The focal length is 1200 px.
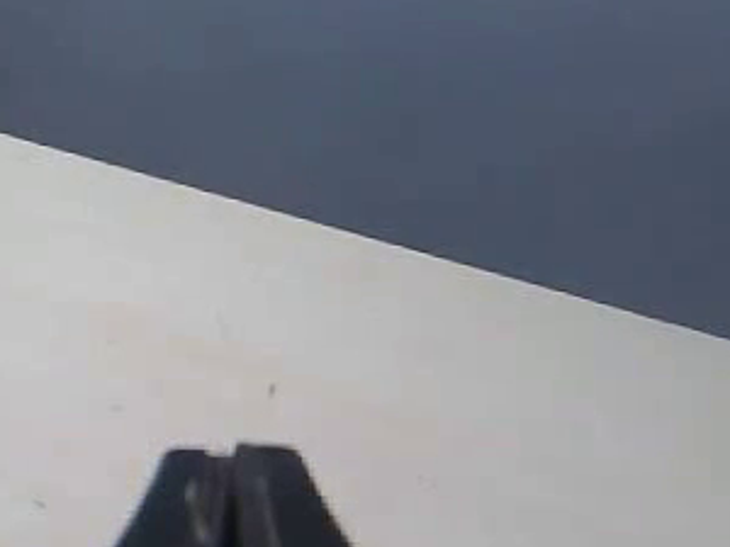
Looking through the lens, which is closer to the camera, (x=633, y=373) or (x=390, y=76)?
(x=633, y=373)

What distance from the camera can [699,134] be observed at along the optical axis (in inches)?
38.19

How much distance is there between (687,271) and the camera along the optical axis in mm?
1031

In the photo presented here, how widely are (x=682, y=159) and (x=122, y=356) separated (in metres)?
0.54

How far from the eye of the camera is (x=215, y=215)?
2.462 ft

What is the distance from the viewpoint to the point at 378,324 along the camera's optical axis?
687 mm

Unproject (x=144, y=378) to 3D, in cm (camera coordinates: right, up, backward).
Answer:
(-11.1, -5.3, -60.0)

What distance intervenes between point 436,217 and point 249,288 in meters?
0.38

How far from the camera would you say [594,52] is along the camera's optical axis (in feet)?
3.10

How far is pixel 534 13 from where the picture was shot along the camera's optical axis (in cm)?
93.5

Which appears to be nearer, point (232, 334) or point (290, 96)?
point (232, 334)

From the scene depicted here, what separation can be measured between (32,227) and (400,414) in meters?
0.25

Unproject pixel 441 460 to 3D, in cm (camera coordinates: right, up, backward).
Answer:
(3.7, -9.1, -59.9)

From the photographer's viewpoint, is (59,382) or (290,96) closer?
(59,382)

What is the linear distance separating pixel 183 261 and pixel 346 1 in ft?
1.11

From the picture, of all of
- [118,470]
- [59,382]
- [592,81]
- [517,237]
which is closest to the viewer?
[118,470]

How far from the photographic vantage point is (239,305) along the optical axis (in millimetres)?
672

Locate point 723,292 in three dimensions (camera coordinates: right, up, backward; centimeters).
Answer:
(29.5, -1.5, -103.8)

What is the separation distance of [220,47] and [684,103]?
0.37m

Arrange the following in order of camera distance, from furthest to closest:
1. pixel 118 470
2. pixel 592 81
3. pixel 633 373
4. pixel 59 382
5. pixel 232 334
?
pixel 592 81 → pixel 633 373 → pixel 232 334 → pixel 59 382 → pixel 118 470

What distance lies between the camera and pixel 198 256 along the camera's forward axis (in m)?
0.71

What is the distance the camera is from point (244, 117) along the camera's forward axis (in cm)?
101.2

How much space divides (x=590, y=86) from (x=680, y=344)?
11.37 inches
